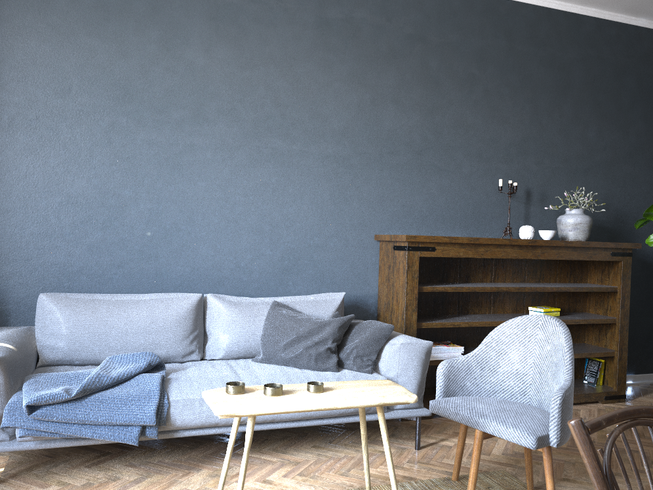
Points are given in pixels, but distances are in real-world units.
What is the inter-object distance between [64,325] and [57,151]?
102cm

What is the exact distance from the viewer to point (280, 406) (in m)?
2.00

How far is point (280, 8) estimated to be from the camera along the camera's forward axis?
375cm

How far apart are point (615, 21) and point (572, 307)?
7.60 feet

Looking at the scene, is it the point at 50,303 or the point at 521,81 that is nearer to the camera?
the point at 50,303

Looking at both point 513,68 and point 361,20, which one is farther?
point 513,68

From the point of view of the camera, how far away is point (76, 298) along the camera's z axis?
3088 mm

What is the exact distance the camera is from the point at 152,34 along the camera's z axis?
11.4 feet

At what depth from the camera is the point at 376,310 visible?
4.02m

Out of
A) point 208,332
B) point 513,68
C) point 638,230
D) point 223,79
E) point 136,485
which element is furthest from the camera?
point 638,230

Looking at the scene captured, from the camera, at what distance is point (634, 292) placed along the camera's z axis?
4.83m

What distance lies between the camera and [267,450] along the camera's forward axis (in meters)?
3.05

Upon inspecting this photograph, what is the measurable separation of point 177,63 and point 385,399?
245 cm

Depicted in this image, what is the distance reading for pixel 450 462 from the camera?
9.75 ft

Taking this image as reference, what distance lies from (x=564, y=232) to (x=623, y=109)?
1.32m

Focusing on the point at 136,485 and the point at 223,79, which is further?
the point at 223,79

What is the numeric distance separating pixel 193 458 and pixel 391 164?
228cm

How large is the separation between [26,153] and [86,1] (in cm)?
94

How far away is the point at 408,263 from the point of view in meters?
3.62

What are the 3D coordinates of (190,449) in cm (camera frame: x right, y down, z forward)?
(-71, 108, 304)

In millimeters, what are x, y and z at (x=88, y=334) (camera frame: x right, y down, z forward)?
(-1240, 469, 3021)

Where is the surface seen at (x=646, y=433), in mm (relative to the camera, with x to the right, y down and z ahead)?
(1955, 1156, 3546)

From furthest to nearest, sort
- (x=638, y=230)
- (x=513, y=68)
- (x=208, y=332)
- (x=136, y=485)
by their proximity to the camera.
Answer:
(x=638, y=230) > (x=513, y=68) > (x=208, y=332) > (x=136, y=485)
